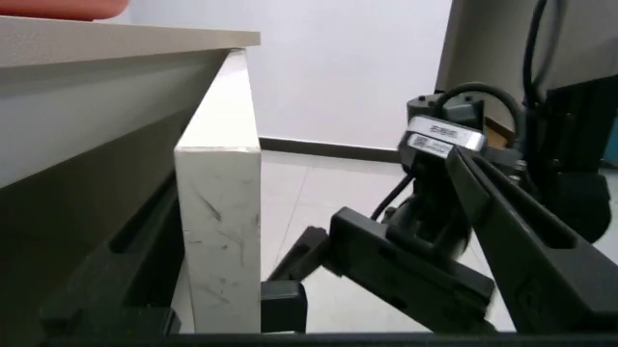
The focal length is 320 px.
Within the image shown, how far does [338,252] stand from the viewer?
0.221 meters

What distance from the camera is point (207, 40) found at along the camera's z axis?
0.243 meters

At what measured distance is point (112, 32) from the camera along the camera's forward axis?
0.155 metres

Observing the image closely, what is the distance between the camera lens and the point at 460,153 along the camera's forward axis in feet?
0.389

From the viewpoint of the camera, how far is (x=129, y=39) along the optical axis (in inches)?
6.52

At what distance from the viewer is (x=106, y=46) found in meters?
0.155

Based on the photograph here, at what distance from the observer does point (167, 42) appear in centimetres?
19.7

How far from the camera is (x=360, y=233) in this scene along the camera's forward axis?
0.204 m
